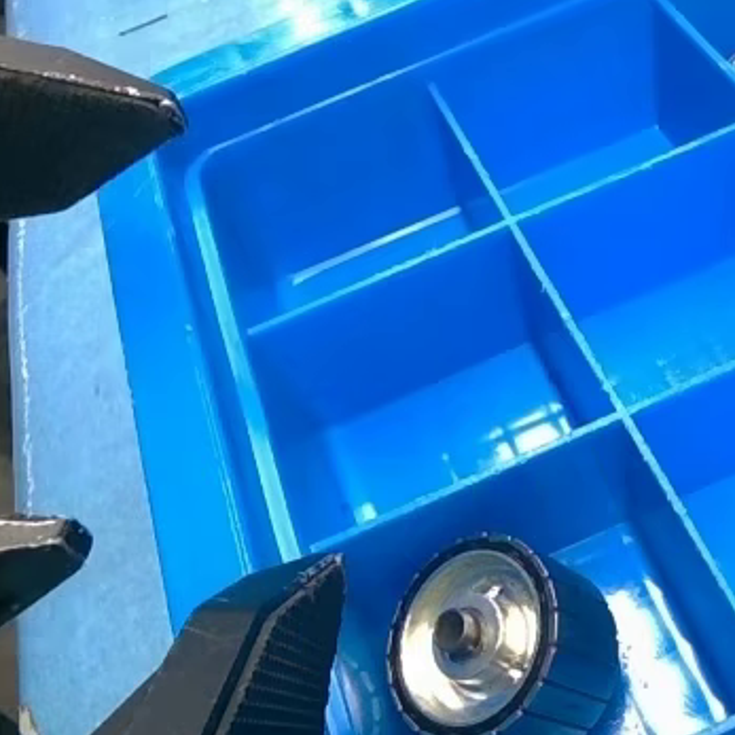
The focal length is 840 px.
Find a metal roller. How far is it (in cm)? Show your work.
Location: (503, 644)
Edges: (392, 627), (617, 666)
Apparent size = sqrt((617 - 392)**2 + (666 - 627)**2) = 228 px
Actual size ~ 3.8 cm
Distance from the camera = focal length * actual size / apparent size = 840 * 3.8 / 228 = 14.0 cm
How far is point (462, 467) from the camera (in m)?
0.176
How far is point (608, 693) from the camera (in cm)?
13.9
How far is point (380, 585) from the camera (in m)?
0.147
